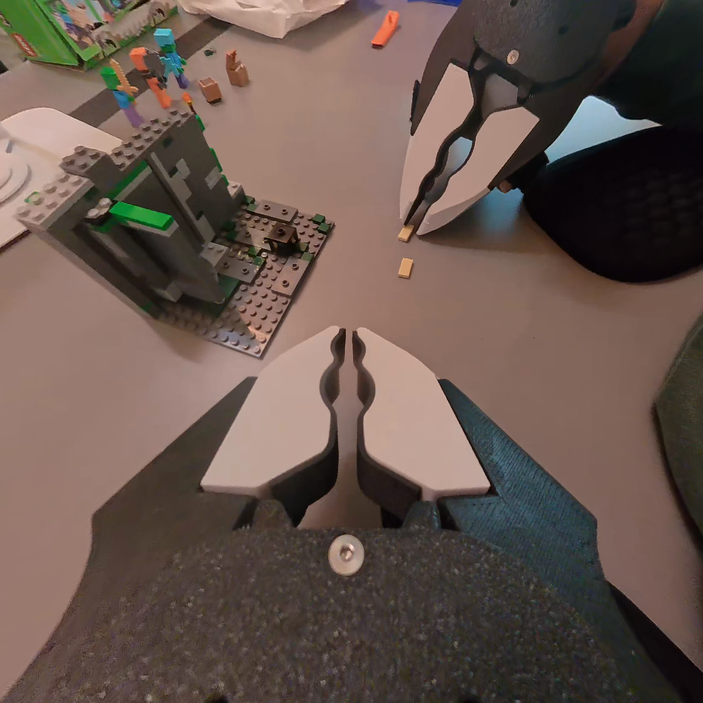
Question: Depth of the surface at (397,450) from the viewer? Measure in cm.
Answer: 7 centimetres.

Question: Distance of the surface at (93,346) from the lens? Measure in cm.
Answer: 20 centimetres.

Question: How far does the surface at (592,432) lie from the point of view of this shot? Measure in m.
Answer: 0.17 metres.

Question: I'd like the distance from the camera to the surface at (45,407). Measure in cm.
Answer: 18 centimetres.

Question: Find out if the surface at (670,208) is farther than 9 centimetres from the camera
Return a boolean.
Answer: True

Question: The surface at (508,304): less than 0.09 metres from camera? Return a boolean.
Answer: False

